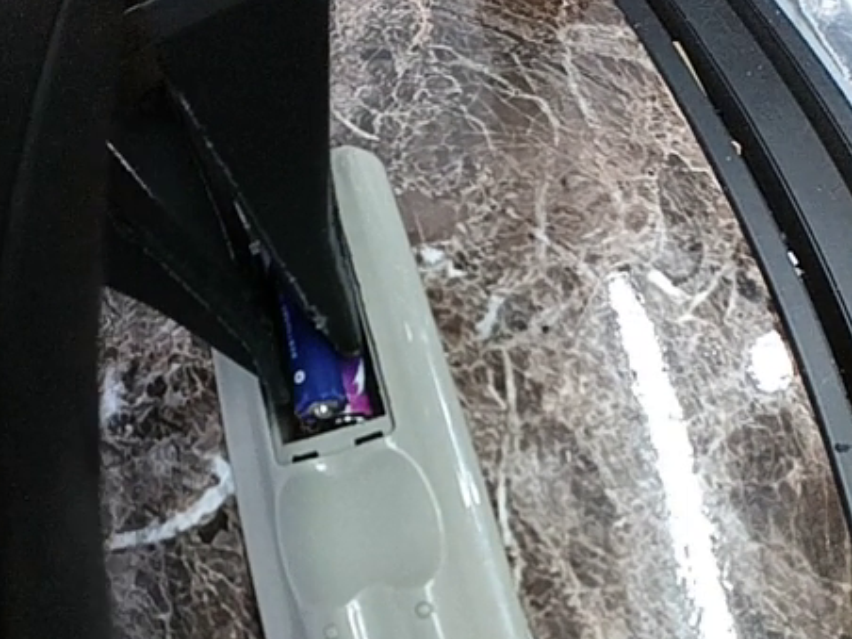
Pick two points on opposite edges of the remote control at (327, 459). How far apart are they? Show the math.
Physical span ≈ 4.8 cm
Endpoints: (236, 488), (464, 418)
Apparent span = √((464 − 236)² + (488 − 418)²) = 239 px
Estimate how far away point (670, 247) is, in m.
0.15
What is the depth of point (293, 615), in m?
0.11
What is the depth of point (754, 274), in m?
0.14
